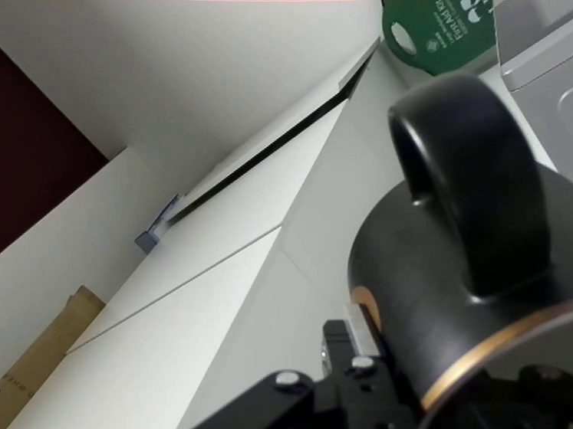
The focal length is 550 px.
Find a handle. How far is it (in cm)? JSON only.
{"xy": [460, 142], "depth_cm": 11.4}
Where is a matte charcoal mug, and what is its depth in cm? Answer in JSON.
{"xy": [508, 278], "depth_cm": 11.8}
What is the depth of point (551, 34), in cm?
56.9
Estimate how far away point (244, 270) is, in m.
0.75
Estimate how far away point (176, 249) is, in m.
1.23
